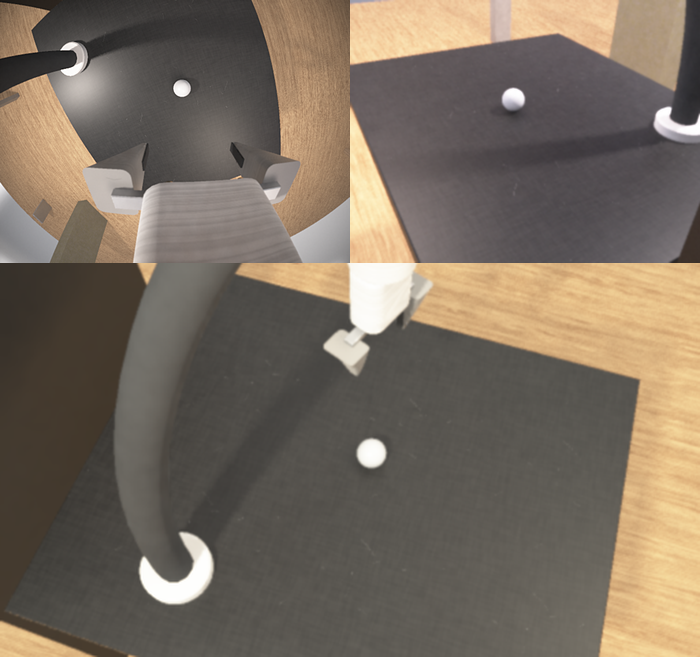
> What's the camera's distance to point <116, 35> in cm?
Approx. 31.6 cm
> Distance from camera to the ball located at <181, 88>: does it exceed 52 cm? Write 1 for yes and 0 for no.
0
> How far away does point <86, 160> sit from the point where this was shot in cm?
Approx. 152.1 cm
